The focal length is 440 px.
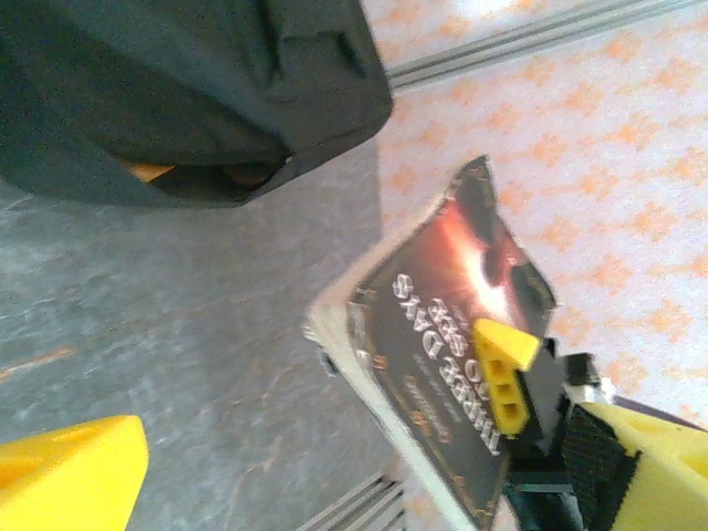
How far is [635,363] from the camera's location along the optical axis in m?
0.607

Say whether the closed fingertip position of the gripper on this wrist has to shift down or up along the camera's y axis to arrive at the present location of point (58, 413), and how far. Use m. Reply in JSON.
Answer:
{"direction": "down", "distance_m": 0.052}

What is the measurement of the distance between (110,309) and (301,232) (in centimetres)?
26.2

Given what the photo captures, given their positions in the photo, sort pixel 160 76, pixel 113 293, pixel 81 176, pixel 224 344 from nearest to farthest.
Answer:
pixel 81 176, pixel 160 76, pixel 113 293, pixel 224 344

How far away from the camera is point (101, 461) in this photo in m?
0.078

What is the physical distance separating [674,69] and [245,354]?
0.726 m

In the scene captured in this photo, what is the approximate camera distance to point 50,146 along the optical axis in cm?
20.0

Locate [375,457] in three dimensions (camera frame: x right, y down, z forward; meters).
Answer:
(0.040, 0.281, 0.638)

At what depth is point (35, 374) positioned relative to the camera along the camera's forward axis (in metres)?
0.245

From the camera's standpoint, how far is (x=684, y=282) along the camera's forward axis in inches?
23.53

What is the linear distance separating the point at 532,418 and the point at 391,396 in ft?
0.310

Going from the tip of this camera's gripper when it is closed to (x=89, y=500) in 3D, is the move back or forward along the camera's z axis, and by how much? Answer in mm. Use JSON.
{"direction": "back", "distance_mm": 19}

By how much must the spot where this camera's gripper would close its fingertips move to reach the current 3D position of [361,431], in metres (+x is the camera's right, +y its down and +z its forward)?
(0.016, 0.196, 0.512)

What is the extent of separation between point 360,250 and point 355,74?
28.2 centimetres

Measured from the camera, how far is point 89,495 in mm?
75

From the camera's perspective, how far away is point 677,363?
1.929ft

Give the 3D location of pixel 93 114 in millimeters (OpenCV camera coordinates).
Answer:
(-138, -82, 233)

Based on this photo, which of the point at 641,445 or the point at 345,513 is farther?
the point at 345,513

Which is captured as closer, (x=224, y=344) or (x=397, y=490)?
(x=224, y=344)

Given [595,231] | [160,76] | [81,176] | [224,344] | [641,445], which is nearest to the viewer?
[641,445]

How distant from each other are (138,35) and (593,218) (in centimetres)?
64.3

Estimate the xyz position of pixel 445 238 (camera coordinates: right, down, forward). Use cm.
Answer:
(5.7, -1.6, 25.5)

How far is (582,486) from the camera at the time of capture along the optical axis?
87 millimetres

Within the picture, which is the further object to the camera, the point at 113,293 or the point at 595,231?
the point at 595,231

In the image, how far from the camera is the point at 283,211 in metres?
0.491

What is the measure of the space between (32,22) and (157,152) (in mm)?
83

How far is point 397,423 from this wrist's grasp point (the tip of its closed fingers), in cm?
10.0
